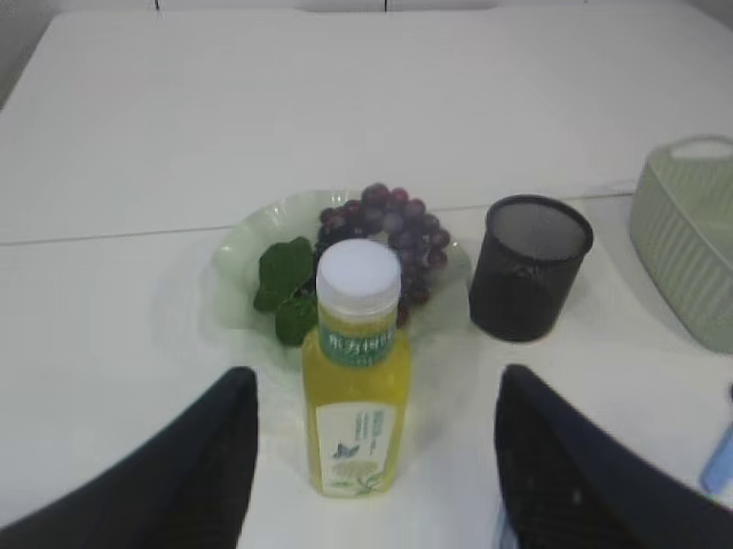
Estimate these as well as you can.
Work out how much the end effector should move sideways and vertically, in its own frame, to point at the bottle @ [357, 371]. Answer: 0.8 cm left and 8.8 cm down
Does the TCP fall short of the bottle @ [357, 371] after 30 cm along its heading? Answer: No
